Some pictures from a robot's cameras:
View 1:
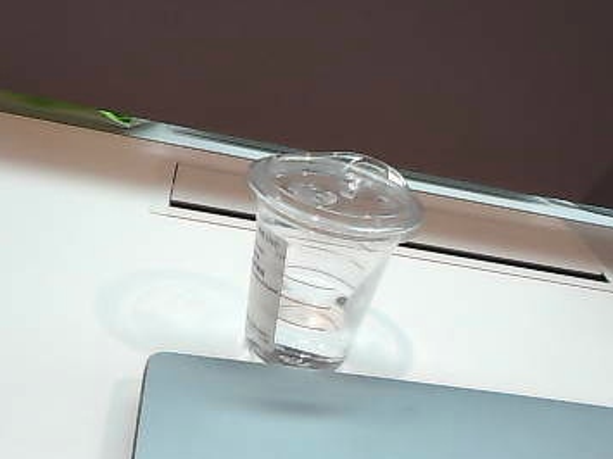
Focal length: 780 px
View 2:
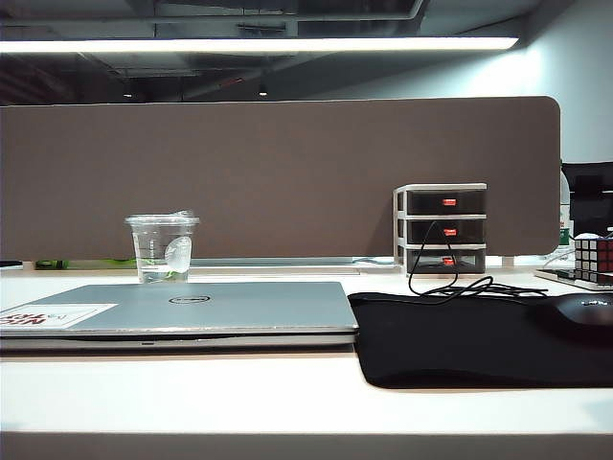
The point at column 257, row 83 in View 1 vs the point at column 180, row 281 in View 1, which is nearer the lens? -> the point at column 180, row 281 in View 1
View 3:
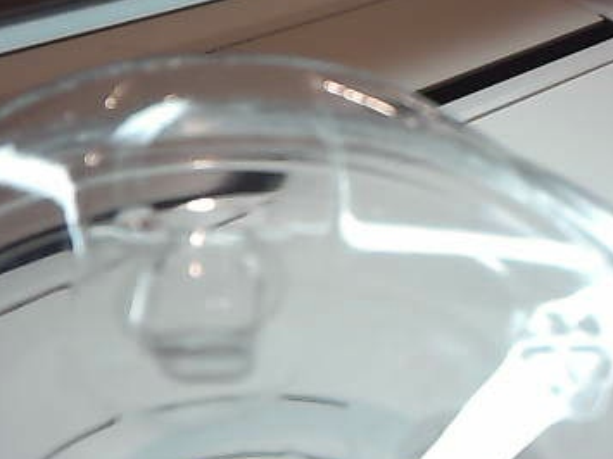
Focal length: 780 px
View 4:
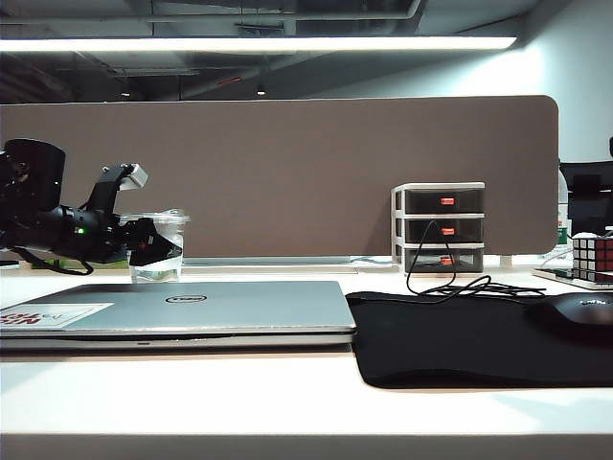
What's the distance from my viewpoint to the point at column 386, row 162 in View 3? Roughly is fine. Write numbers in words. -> twenty-seven centimetres
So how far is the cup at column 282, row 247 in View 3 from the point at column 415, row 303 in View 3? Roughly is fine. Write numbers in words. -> four centimetres
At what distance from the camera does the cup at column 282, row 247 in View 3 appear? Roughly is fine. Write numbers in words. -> twenty-three centimetres
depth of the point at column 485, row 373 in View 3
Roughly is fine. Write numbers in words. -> twenty centimetres
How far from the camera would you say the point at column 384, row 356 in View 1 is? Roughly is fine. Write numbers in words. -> forty-eight centimetres
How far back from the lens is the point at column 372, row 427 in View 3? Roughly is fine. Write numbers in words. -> nineteen centimetres
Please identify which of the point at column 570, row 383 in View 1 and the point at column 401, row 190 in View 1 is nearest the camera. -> the point at column 401, row 190 in View 1
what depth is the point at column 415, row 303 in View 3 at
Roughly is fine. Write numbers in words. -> twenty-two centimetres
